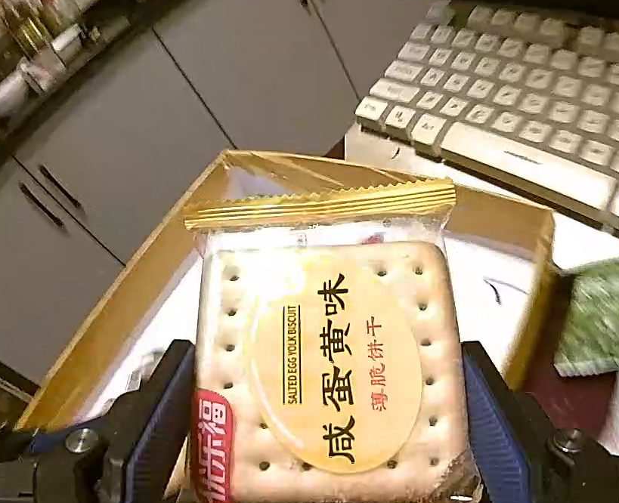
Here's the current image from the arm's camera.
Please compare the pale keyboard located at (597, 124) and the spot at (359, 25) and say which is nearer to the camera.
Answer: The pale keyboard located at (597, 124).
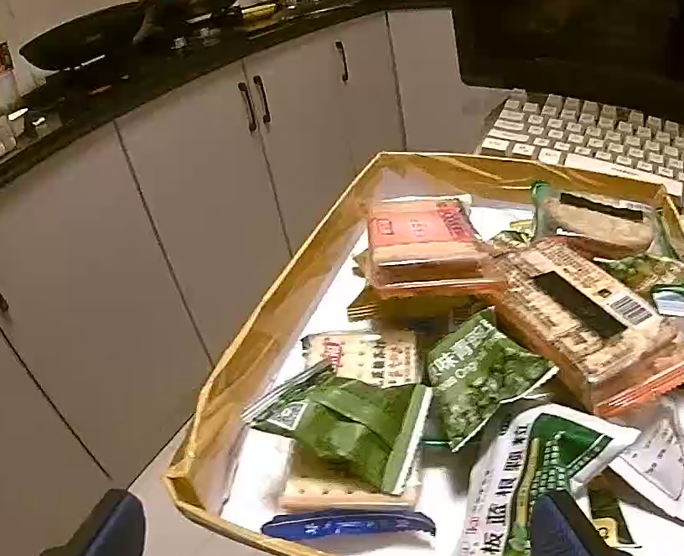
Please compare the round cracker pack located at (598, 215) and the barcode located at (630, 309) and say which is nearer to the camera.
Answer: The barcode.
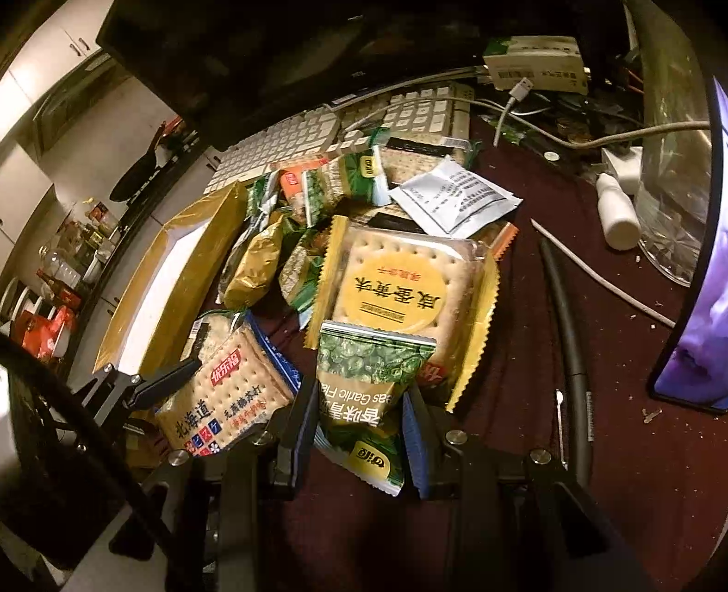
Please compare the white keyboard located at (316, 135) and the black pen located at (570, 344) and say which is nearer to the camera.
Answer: The black pen.
